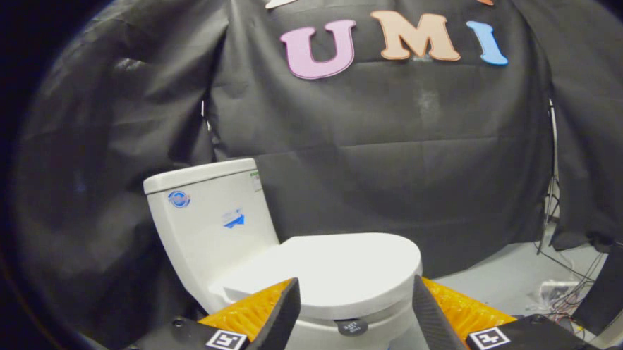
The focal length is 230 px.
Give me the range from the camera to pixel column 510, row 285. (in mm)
600 mm

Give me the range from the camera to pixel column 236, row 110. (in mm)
882 mm

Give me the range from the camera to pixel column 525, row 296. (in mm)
491 mm

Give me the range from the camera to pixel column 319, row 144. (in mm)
834 mm

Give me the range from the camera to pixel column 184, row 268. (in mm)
434 mm

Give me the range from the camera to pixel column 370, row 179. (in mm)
815 mm

